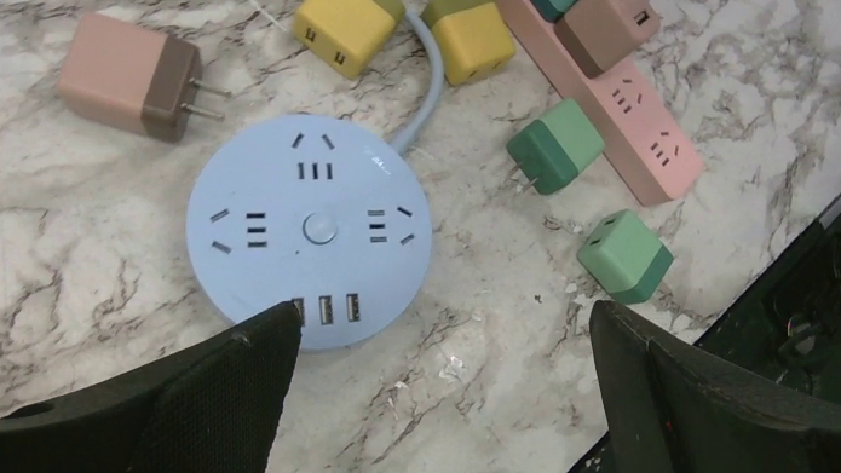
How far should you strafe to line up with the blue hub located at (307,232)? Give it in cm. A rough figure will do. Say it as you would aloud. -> Six centimetres to the left
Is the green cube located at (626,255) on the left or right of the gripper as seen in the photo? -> Right
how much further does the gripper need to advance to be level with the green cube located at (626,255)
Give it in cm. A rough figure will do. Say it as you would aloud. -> Eleven centimetres
